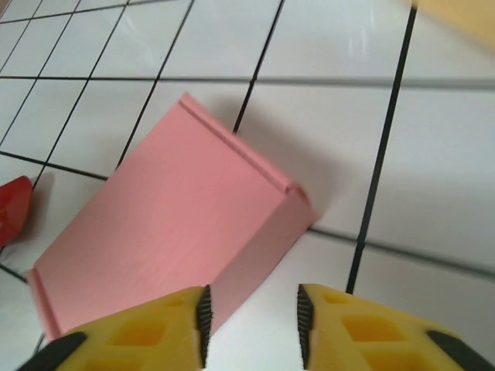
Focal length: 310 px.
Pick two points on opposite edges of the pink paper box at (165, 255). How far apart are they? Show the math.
True span ≈ 11.2 cm
Edge pixels: (95, 195), (232, 313)
Apparent span = √((232 − 95)² + (313 − 195)²) = 181 px
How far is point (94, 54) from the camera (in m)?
0.334
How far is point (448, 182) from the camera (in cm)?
15.5
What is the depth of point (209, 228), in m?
0.152
